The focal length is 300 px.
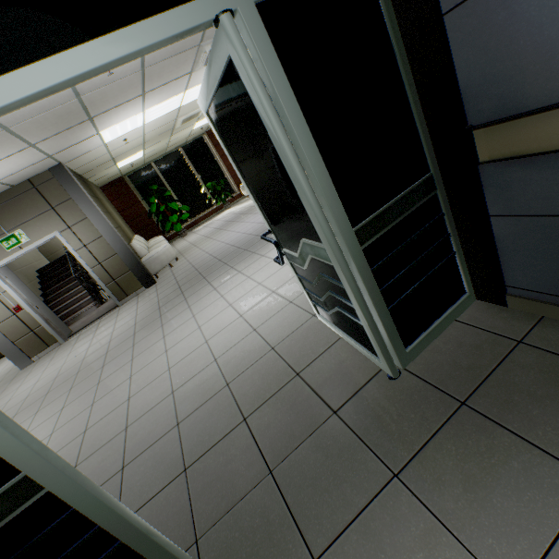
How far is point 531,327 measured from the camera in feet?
5.45

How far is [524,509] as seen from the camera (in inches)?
43.2

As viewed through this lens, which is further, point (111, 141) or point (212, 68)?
point (111, 141)

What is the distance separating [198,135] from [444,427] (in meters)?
14.2

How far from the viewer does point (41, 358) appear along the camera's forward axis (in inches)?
274

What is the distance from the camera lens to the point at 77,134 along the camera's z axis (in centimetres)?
540

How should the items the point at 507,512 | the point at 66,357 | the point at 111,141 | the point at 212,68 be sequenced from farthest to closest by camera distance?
the point at 111,141 > the point at 66,357 > the point at 212,68 > the point at 507,512

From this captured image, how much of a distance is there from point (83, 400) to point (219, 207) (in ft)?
37.2

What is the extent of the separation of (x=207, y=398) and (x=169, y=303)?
3.35m

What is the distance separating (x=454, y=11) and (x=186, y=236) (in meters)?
12.4

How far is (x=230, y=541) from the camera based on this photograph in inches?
60.0

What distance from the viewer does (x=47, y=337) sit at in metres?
6.97

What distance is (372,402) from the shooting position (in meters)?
1.77

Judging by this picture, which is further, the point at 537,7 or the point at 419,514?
the point at 419,514

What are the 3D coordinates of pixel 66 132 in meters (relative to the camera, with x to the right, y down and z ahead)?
(-3.63, -2.52, 5.07)

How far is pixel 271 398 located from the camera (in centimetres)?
221

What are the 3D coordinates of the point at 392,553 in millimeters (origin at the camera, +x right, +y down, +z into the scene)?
(446, 1083, 1181)

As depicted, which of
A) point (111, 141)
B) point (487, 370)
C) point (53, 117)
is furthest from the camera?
point (111, 141)

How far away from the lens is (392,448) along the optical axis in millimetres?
1502

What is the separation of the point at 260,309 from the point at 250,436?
167 cm

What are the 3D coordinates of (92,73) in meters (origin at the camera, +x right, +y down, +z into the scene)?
(-0.62, -0.69, 0.98)

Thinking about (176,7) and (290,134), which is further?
(290,134)

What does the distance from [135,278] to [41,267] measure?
5.97 meters
